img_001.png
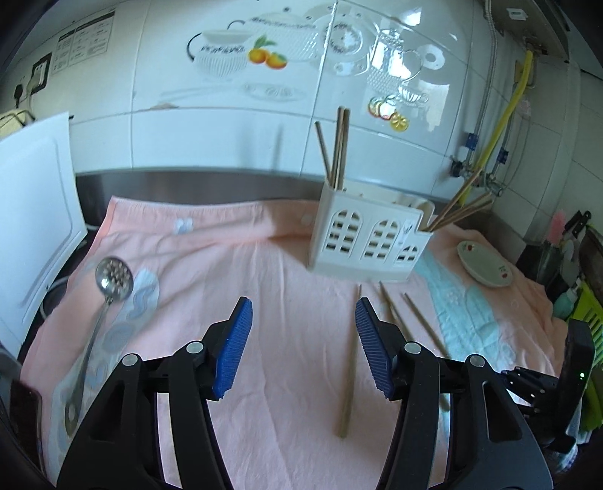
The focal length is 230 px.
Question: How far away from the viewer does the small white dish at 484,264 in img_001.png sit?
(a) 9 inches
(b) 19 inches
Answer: (b)

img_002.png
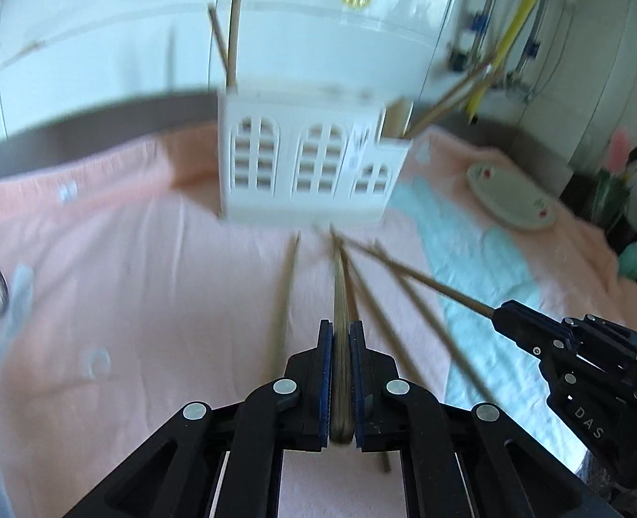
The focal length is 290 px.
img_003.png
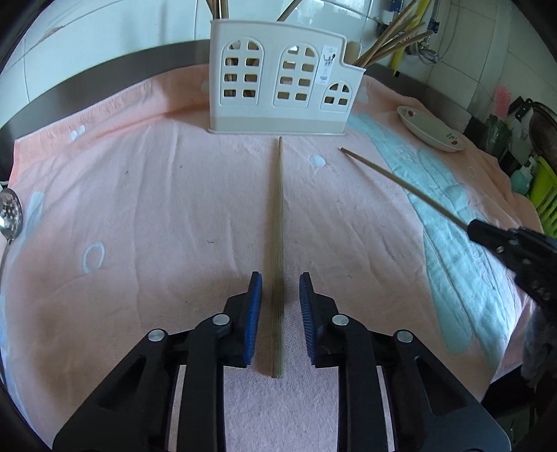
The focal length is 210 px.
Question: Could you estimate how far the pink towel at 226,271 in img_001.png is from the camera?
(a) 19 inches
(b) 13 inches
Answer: (b)

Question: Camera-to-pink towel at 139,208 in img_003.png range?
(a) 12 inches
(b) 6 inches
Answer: (b)

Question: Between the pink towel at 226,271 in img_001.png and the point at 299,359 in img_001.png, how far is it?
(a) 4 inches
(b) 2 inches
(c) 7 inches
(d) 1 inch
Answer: (c)

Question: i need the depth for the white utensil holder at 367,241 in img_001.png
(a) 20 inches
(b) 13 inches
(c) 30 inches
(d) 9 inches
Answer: (b)

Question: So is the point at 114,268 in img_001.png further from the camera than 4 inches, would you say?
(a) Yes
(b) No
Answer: (a)

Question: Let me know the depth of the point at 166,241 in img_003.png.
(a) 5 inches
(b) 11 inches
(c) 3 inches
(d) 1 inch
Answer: (a)

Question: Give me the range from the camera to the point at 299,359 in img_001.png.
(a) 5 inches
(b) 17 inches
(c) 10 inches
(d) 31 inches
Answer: (c)

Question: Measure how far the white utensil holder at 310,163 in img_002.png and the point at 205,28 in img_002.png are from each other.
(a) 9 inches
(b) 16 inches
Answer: (a)

